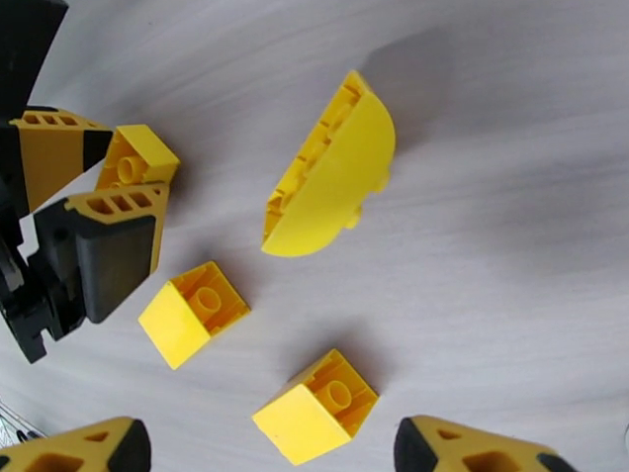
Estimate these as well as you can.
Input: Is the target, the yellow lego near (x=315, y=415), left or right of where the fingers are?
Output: Right.
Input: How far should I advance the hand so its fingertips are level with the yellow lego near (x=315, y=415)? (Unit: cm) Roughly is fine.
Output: 5 cm.
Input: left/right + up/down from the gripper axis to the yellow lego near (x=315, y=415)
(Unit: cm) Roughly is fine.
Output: Right by 1 cm, down by 5 cm.
